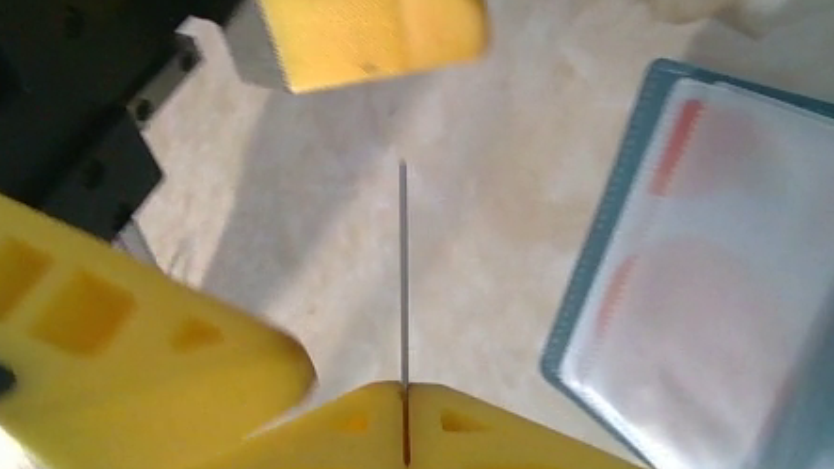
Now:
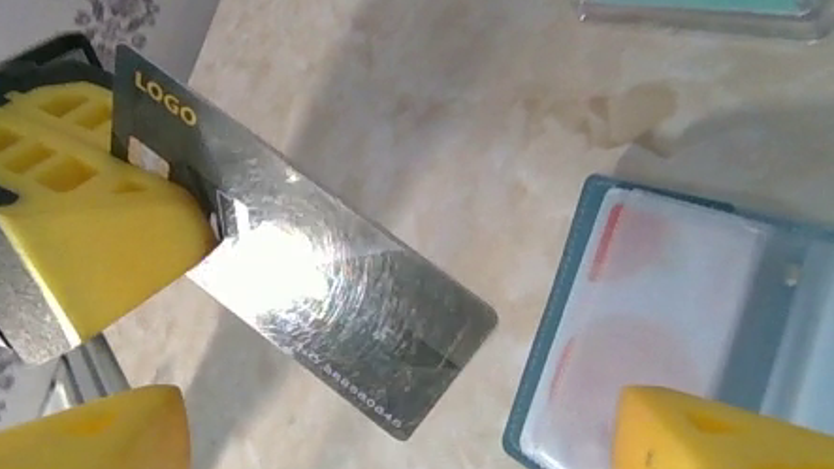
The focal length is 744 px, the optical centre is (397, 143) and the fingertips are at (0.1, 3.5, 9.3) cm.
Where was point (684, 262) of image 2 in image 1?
[780, 181]
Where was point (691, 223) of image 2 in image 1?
[793, 130]
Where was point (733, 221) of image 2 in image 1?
out of view
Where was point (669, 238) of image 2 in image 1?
[761, 148]
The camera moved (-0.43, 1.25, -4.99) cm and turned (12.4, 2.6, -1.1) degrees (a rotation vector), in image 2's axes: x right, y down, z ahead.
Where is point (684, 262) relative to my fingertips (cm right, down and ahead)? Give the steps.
In image 1: (780, 181)
Lens distortion: small
With the camera's turn undone = (780, 181) rotated by (-12.4, -2.6, 1.1) degrees = (749, 351)
Parallax in y = 351 − 262 = 89 px
Pixels from centre = 351 − 143 = 208 px
Depth = (focal length × move down − pixels from centre × move ahead) ÷ parallax = (744 × 1.25 − 208 × (-4.99)) ÷ 89 = (930 − (-1037.92)) ÷ 89 = 1967.92 ÷ 89 = 22.1 cm
Right of the camera = (x − centre x) × depth ÷ focal length = (684 − 397) × 22.1 ÷ 744 = 8.5 cm
Down from the camera = (y − centre y) × depth ÷ focal length = (262 − 143) × 22.1 ÷ 744 = 3.5 cm
From the fingertips = (right, down, depth) − fingertips = (8.5, 3.5, 22.1) − (0.1, 3.5, 9.3) = (8.4, 0.0, 12.8) cm
Would the fingertips close on that exact spot? no
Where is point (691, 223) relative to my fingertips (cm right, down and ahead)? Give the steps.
In image 1: (793, 130)
Lens distortion: small
With the camera's turn undone = (793, 130) rotated by (-12.4, -2.6, 1.1) degrees = (757, 299)
Parallax in y = 299 − 223 = 76 px
Pixels from centre = 299 − 143 = 156 px
Depth = (focal length × move down − pixels from centre × move ahead) ÷ parallax = (744 × 1.25 − 156 × (-4.99)) ÷ 76 = (930 − (-778.44)) ÷ 76 = 1708.44 ÷ 76 = 22.5 cm
Right of the camera = (x − centre x) × depth ÷ focal length = (691 − 397) × 22.5 ÷ 744 = 8.9 cm
Down from the camera = (y − centre y) × depth ÷ focal length = (223 − 143) × 22.5 ÷ 744 = 2.4 cm
From the fingertips = (right, down, depth) − fingertips = (8.9, 2.4, 22.5) − (0.1, 3.5, 9.3) = (8.8, -1.1, 13.2) cm
Would the fingertips close on that exact spot? no
